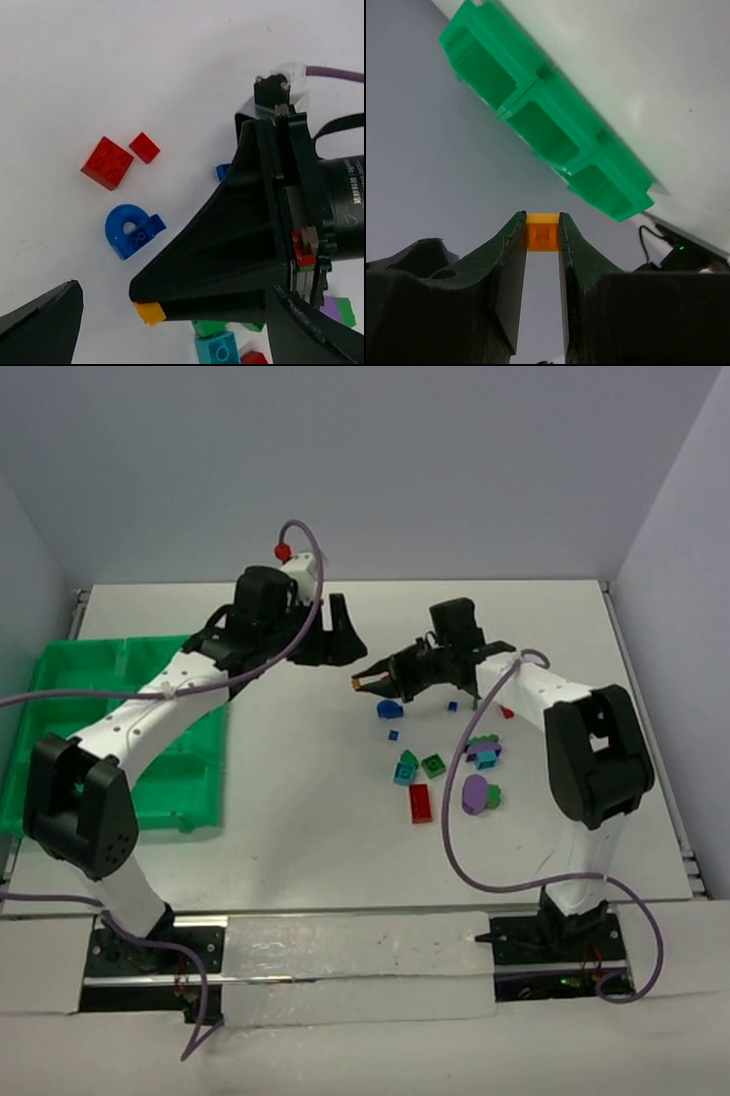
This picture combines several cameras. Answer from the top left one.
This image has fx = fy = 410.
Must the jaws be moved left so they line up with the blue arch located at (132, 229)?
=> Yes.
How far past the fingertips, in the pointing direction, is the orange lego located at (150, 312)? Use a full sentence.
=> The gripper's remaining advance to be level with the orange lego located at (150, 312) is 1.0 inches.
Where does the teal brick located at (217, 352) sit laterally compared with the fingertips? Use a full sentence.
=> Measured left/right from the fingertips, the teal brick located at (217, 352) sits 1.2 inches to the right.
